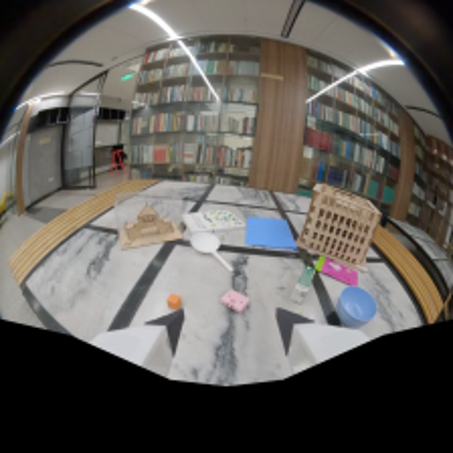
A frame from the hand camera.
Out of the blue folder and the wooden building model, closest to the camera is the wooden building model.
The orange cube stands 0.034 m high.
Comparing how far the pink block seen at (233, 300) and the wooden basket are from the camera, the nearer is the pink block.
